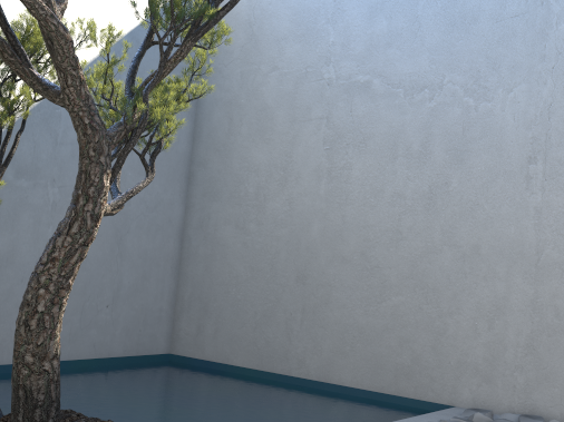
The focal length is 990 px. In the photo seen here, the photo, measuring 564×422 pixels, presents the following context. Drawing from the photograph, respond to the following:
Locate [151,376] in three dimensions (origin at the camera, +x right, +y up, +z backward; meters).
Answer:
(-0.81, -1.02, -6.09)

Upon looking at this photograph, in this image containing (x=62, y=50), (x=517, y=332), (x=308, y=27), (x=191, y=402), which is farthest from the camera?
(x=308, y=27)

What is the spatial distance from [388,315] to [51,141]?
2293 mm

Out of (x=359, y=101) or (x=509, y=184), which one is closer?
(x=509, y=184)

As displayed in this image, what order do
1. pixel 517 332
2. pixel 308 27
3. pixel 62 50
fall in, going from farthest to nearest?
pixel 308 27
pixel 517 332
pixel 62 50

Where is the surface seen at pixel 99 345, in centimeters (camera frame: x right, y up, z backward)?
(-117, -86, -632)

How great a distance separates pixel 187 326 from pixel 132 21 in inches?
83.5

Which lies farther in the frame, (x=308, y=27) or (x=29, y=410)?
(x=308, y=27)

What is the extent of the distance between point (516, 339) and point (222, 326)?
6.74ft

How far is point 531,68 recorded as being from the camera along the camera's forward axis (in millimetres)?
5740

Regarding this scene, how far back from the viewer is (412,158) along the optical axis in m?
6.09

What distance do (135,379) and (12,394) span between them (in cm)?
239

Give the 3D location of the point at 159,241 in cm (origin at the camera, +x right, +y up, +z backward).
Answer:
(-84, -21, -676)

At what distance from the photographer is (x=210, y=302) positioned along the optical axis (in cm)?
680

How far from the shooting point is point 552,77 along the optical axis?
5673 millimetres

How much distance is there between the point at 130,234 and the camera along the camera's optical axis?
650cm

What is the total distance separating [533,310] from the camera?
221 inches

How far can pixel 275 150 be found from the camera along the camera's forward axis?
6620 mm

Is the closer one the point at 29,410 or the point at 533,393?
the point at 29,410

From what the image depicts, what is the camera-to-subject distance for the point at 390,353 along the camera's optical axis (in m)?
6.06

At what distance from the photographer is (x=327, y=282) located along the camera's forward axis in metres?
6.33

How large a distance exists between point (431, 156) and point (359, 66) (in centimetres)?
80

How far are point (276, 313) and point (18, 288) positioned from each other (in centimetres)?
171
